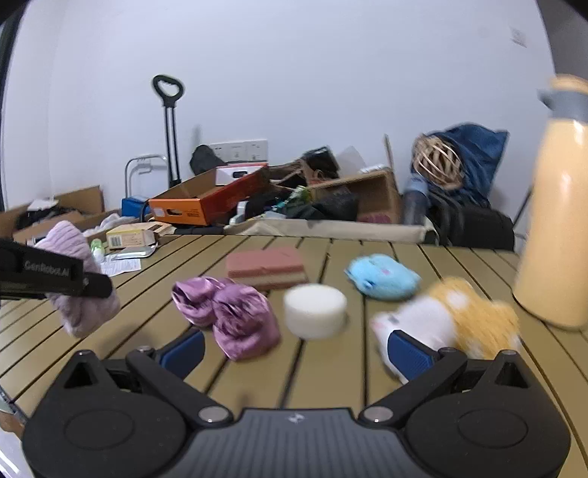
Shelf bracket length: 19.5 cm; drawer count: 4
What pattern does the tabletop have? It has dark parallel stripes running across light brown wood.
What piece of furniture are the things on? Table
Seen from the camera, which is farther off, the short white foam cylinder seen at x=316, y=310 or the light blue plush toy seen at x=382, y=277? light blue plush toy
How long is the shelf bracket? 19.5 cm
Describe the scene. Several soft-looking items, a reddish-brown block and a short white cylinder sit on a wooden table, with black gripper parts in the foreground. Boxes and assorted clutter, including a blue bag, are gathered toward the back. A plain pale wall stands behind them.
